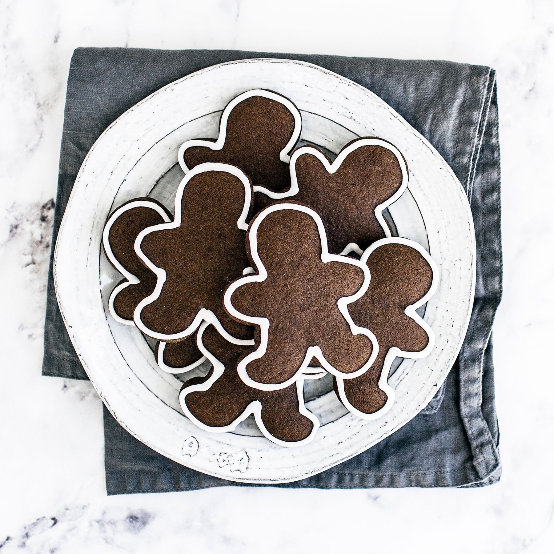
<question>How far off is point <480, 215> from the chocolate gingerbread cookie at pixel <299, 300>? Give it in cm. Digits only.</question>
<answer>12.6</answer>
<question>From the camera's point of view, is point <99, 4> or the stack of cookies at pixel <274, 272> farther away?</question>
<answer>point <99, 4></answer>
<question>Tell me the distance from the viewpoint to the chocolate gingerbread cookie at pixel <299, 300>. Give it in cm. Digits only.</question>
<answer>34.9</answer>
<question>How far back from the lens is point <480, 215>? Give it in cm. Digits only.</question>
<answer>40.3</answer>
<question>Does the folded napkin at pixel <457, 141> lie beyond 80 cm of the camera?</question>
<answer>No</answer>
